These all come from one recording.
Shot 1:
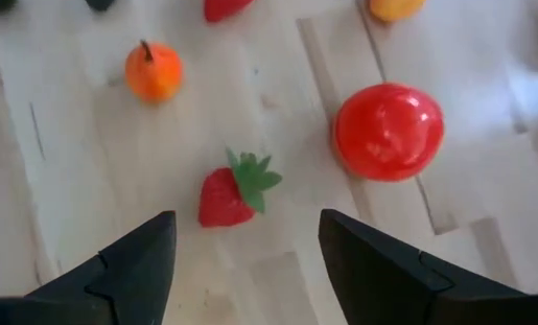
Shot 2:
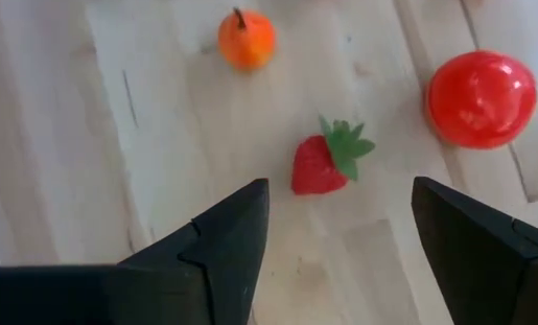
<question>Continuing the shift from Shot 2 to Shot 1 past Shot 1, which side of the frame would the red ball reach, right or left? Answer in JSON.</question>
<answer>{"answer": "left"}</answer>
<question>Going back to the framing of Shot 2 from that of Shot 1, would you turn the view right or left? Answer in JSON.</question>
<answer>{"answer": "left"}</answer>
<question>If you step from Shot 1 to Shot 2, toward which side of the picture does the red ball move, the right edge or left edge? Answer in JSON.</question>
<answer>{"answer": "right edge"}</answer>
